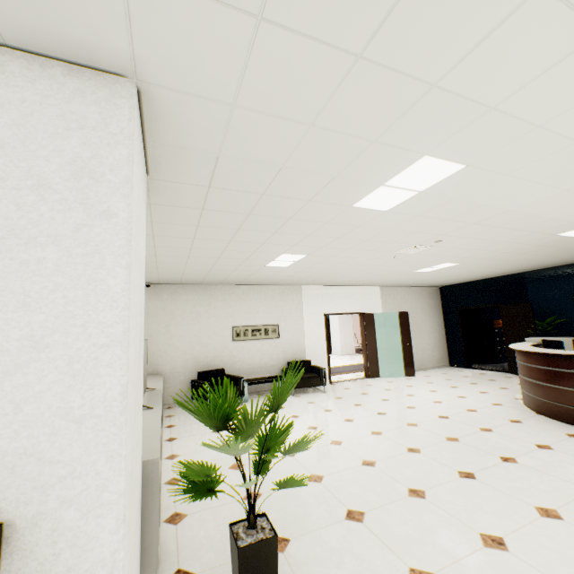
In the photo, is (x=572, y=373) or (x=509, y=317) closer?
(x=572, y=373)

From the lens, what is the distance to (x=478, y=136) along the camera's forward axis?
205 centimetres

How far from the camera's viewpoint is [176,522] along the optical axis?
2.66m

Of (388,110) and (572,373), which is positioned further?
(572,373)

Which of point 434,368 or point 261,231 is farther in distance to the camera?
point 434,368

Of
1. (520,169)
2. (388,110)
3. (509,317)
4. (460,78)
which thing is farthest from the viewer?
(509,317)

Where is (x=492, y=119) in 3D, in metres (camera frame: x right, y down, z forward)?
(1.35, -1.10, 1.88)

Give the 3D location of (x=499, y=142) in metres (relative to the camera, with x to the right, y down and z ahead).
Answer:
(1.57, -1.07, 2.13)

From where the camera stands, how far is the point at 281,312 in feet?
27.7

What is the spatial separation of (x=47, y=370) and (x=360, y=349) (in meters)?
19.3

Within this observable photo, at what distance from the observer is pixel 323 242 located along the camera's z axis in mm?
4438

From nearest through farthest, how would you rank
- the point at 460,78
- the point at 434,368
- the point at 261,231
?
the point at 460,78 < the point at 261,231 < the point at 434,368

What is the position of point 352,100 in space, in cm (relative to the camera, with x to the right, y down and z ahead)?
(38, -108, 165)

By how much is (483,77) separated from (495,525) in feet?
10.9

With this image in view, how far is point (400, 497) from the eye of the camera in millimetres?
2857

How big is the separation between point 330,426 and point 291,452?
3.77 meters

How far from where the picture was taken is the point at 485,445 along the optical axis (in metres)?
3.92

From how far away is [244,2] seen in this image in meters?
1.13

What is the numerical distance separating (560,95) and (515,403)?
6092 millimetres

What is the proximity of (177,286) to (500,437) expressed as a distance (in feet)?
23.4

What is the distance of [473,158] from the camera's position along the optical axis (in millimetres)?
2324

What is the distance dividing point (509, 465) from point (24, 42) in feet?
17.5

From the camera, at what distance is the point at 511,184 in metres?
2.82
